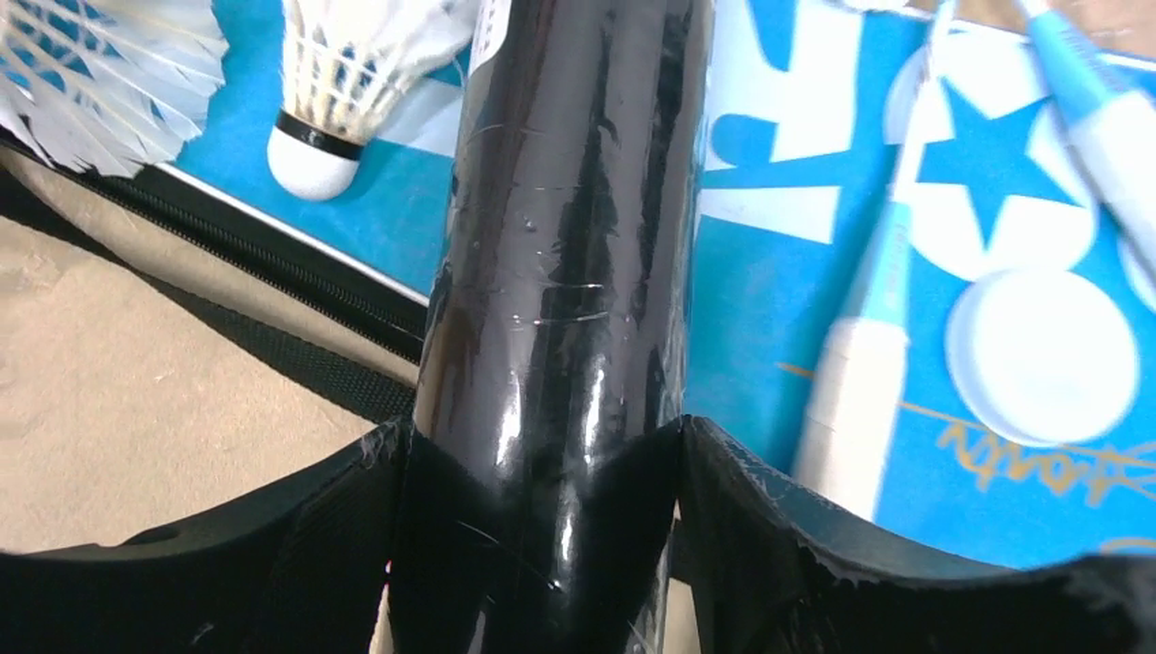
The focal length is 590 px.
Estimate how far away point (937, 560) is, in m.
0.072
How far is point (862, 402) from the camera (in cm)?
18.4
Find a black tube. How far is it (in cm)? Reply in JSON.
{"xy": [528, 572], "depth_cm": 11.2}
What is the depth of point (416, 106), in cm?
20.4
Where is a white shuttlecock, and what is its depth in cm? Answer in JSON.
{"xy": [363, 47], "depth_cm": 16.1}
